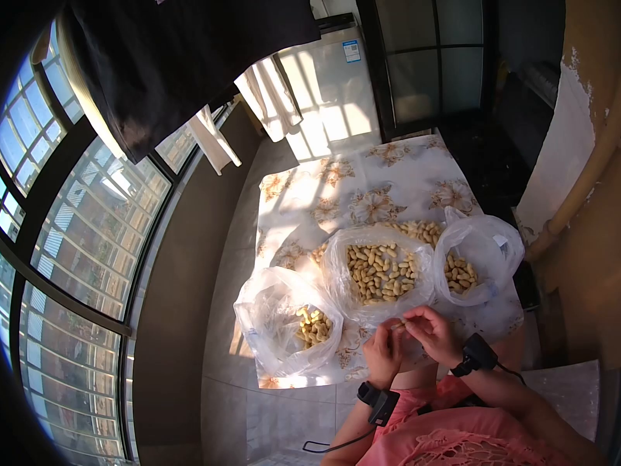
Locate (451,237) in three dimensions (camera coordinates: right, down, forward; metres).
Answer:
(0.256, 0.009, 0.382)

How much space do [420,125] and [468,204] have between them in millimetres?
1010

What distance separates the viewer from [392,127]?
121.0 centimetres

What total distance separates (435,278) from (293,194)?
1.547 ft

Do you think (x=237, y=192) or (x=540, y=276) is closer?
(x=540, y=276)

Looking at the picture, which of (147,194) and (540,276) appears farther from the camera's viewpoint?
(147,194)

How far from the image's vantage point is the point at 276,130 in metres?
1.092

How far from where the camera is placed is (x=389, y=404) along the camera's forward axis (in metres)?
0.294

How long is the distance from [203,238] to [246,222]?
1.081ft

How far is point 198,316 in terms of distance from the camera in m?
1.139

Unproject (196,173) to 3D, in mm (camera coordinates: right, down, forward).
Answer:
(-694, -343, 1284)

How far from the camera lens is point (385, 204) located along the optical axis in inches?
22.85

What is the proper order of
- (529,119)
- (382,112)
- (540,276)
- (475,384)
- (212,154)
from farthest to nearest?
(529,119) → (382,112) → (212,154) → (540,276) → (475,384)

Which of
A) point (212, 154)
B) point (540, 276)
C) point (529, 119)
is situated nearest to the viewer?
point (540, 276)

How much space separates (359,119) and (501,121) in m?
1.100

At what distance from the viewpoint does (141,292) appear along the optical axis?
0.899 meters

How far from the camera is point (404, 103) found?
1.103 meters

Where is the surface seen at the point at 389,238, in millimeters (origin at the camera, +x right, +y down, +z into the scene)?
(141, 10, 409)

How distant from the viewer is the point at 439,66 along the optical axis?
916 millimetres

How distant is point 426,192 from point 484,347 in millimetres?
409

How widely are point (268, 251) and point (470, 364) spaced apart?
21.17 inches

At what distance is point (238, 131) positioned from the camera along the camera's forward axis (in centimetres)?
164.9

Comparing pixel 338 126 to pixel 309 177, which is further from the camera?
pixel 338 126
